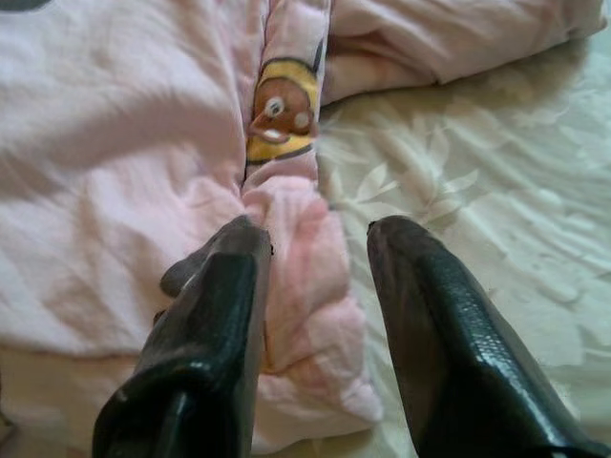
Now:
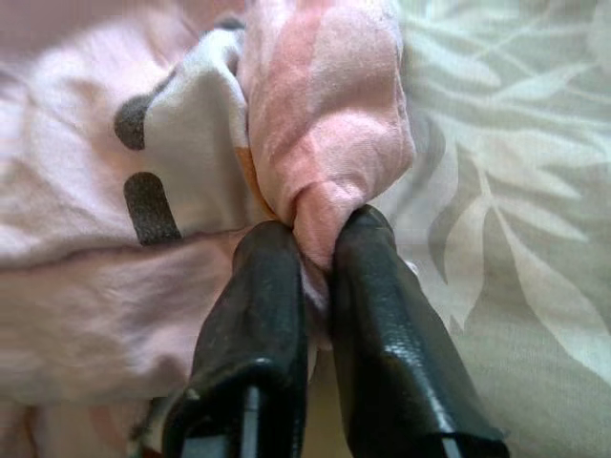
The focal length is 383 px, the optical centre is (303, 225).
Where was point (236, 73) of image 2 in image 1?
hidden
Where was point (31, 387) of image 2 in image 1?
[45, 431]
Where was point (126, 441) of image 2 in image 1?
out of view
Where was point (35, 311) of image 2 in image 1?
[74, 386]
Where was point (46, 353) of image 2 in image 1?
[70, 413]
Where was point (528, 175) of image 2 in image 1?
hidden
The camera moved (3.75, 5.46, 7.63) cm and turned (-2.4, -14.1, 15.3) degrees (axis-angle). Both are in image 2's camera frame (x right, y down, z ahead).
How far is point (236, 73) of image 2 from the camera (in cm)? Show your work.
Match in image 1: hidden, so can't triangulate
Depth by eye ≈ 9.6 cm
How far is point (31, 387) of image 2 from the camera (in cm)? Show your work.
Match in image 1: (45, 431)
Lens distortion: small
With the camera's turn undone = (45, 431) rotated by (2.4, 14.1, -15.3) degrees = (219, 433)
Parallax in x = 219 - 31 = 188 px
Pixels from centre = 219 - 303 = -84 px
Depth = (focal length * move right - pixels from centre * move ahead) / parallax = (383 * 3.75 - (-84) * 7.63) / 188 = (1436.25 - (-640.92)) / 188 = 2077.17 / 188 = 11.0 cm
